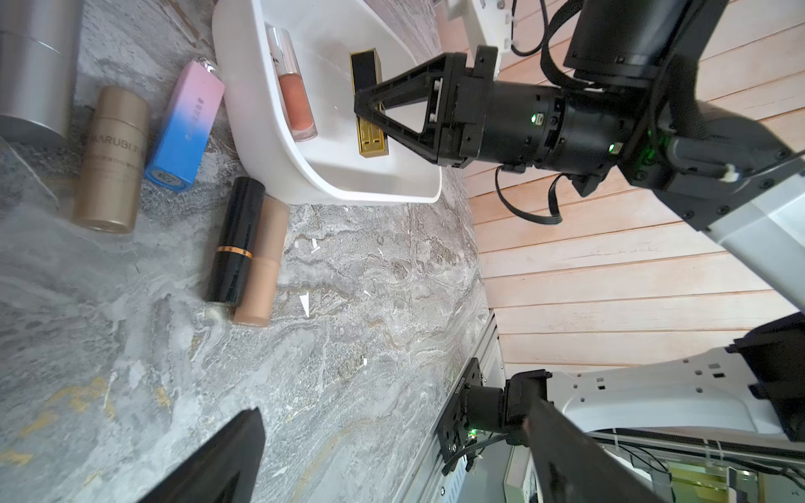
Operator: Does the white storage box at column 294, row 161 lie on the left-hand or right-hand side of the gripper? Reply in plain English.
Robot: The white storage box at column 294, row 161 is positioned to the gripper's left.
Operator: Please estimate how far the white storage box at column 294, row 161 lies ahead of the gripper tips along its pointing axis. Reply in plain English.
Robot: Only counting the approach direction, the white storage box at column 294, row 161 is forward of the fingertip plane by 0.102m.
